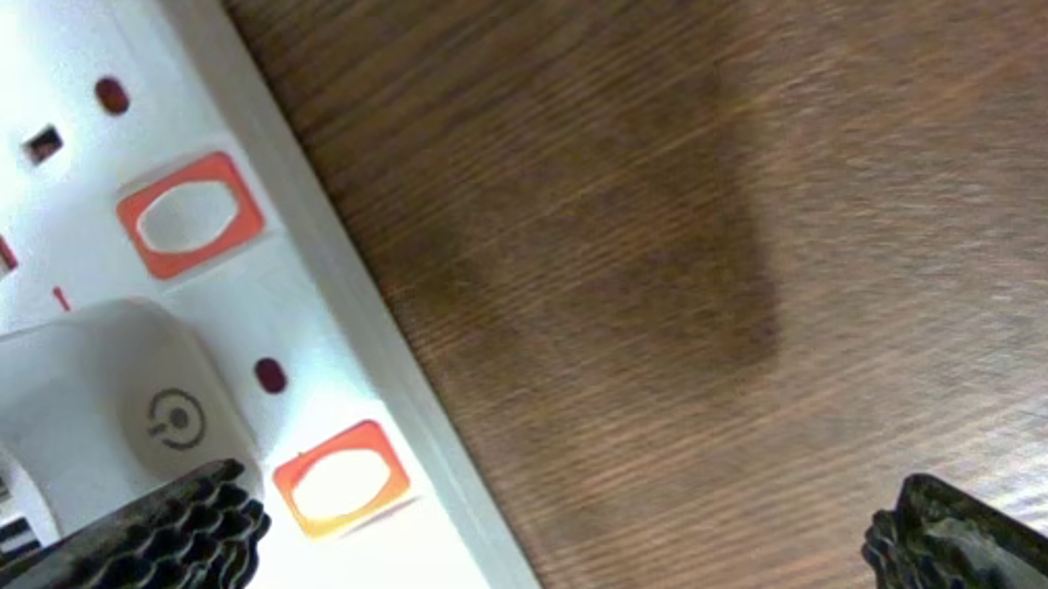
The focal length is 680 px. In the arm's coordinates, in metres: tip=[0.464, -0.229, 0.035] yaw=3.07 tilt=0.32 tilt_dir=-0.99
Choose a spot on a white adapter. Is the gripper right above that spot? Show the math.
White adapter: at (117, 185)
Where the gripper would land: (615, 395)
Offset right in the picture ≈ -0.084 m
Offset up in the picture ≈ 0.042 m
Picture right, in the arm's axes = (cos(yaw), sin(yaw)) = (cos(3.07), sin(3.07)) = (-0.997, 0.072)
Picture up, in the arm's axes = (-sin(yaw), cos(yaw)) = (-0.072, -0.997)
Move = offset right × picture right + offset up × picture up = -0.084 × (-0.997, 0.072) + 0.042 × (-0.072, -0.997) = (0.081, -0.048) m
New position = tip + move = (0.464, -0.229) + (0.081, -0.048) = (0.545, -0.277) m
Distance to move = √(0.081² + (-0.048)²) = 0.094 m
Lined up (within 0.02 m)? 0.094 ≥ 0.02, so no
